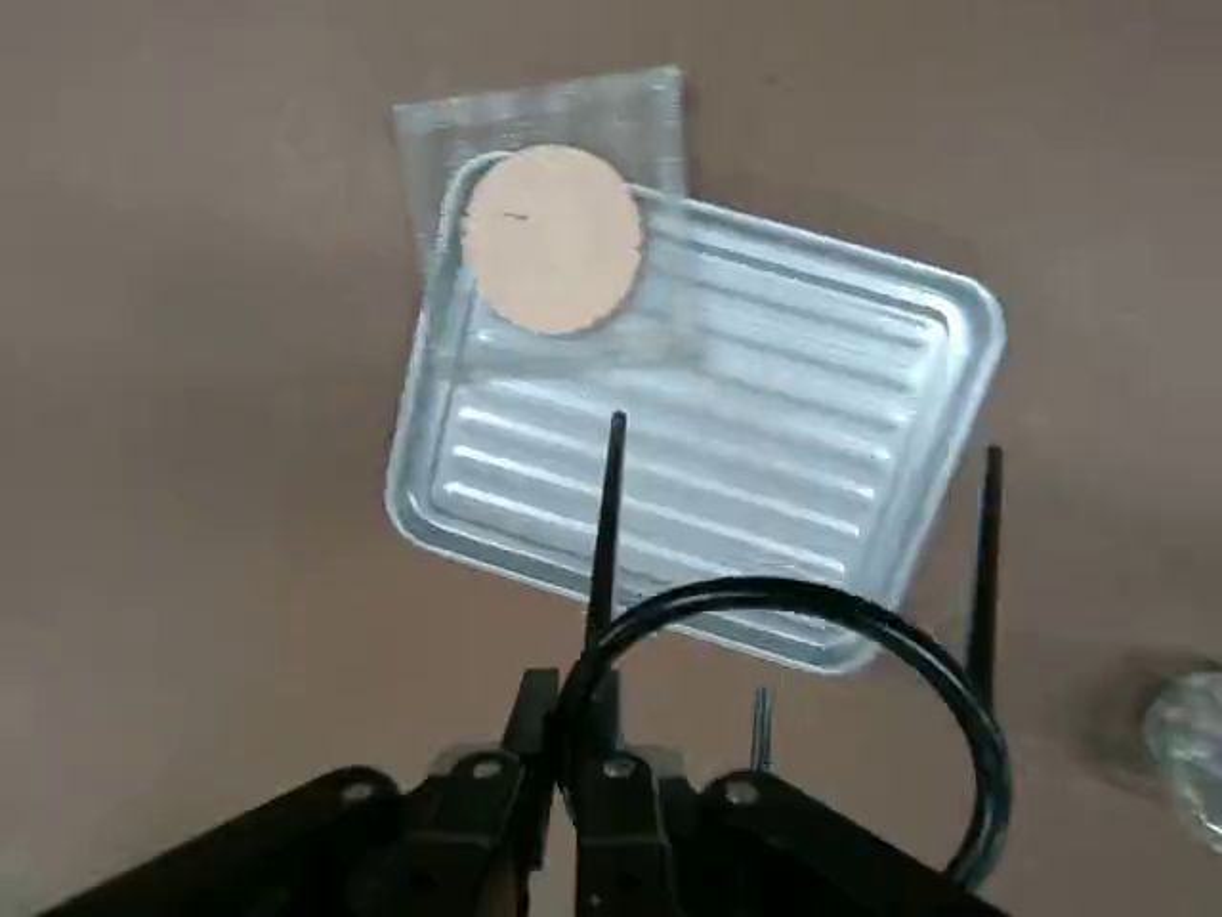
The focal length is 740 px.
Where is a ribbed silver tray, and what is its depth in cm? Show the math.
Position in the image: (795, 444)
Edge pixels: (414, 347), (952, 472)
Size in the image = sqrt((952 - 414)^2 + (472 - 347)^2) = 552 px
True size: about 25.9 cm
Depth = focal length * true size / size in the image = 740 * 25.9 / 552 = 34.7 cm
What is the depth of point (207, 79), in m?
0.356
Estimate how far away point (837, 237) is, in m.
0.334
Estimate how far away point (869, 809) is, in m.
0.393
